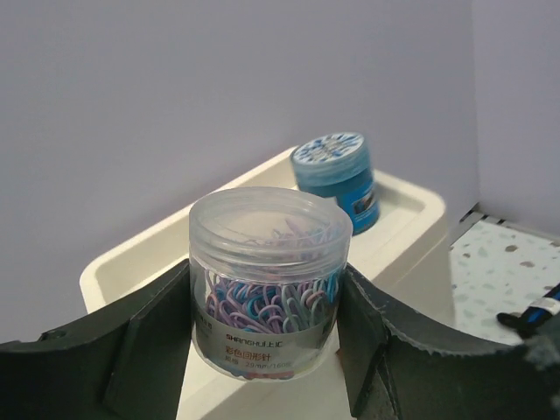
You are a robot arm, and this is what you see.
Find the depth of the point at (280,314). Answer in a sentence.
Along the camera's viewing axis, the point at (280,314) is 10.7 centimeters out.
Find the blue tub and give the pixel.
(337,179)
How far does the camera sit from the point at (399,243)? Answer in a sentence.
Relative to the camera, the point at (399,243) sits at a depth of 24.8 centimeters.
